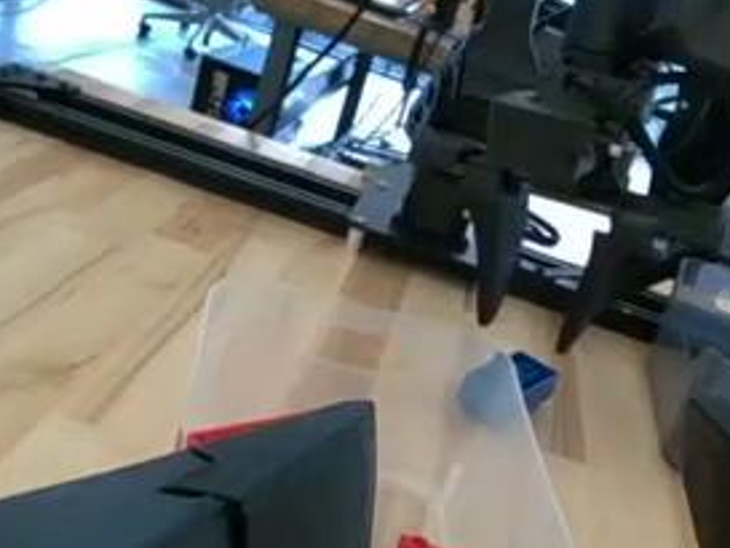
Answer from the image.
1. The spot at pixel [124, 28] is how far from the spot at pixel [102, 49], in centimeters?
46.2 cm
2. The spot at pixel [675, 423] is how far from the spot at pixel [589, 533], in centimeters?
12.6 cm
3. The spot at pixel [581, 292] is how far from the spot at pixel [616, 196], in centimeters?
5.7 cm
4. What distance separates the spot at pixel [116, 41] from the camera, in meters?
4.094 m
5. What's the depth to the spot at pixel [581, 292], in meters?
0.455 m
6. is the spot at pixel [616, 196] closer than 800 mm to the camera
Yes
